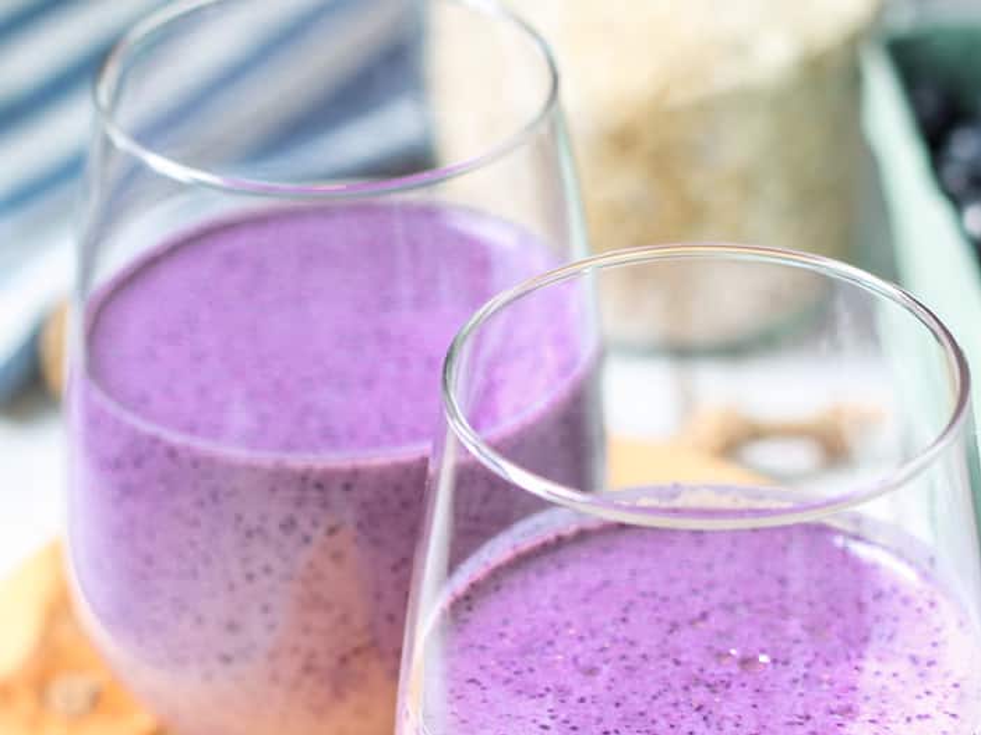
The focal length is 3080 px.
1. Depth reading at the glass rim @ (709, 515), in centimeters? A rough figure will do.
approx. 33 cm
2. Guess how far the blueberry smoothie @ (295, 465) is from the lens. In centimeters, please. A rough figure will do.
approx. 40 cm
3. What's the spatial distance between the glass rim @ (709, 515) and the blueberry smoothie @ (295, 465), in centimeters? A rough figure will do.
approx. 9 cm
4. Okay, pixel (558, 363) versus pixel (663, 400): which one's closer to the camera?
pixel (558, 363)
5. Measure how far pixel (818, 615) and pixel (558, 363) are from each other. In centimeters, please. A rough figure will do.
approx. 7 cm
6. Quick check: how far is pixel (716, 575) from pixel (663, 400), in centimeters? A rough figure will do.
approx. 19 cm
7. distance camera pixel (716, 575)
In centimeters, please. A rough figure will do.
approx. 37 cm
